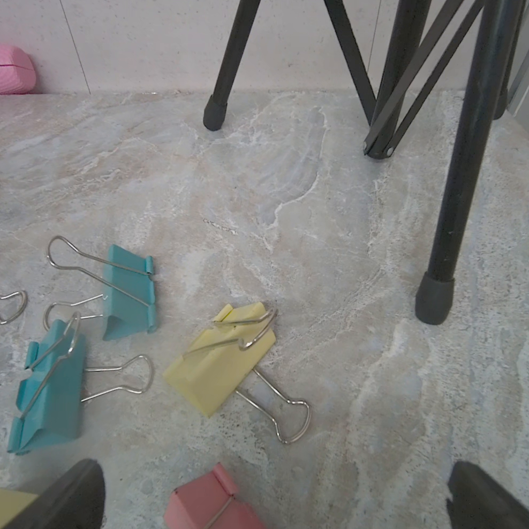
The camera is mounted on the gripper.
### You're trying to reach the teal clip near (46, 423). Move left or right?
left

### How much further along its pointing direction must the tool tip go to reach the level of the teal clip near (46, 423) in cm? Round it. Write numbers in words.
four centimetres

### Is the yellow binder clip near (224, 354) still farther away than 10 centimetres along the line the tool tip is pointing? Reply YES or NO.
NO

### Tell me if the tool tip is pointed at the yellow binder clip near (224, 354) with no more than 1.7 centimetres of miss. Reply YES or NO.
NO

